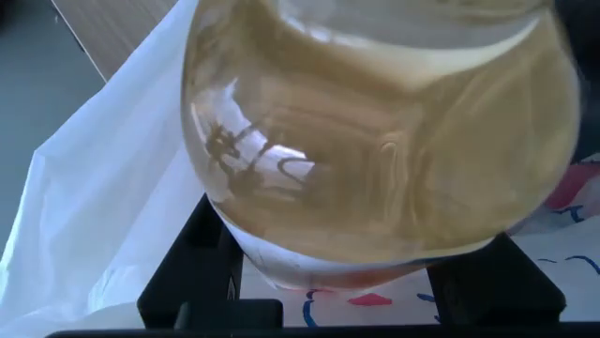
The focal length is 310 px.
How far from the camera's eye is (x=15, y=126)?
1.01m

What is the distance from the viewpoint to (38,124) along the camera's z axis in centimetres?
101.2

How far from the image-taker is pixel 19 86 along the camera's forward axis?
107.7 cm

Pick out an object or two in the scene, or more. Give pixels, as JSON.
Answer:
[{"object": "bottle", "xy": [376, 141]}]

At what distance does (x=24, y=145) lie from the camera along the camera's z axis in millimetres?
978
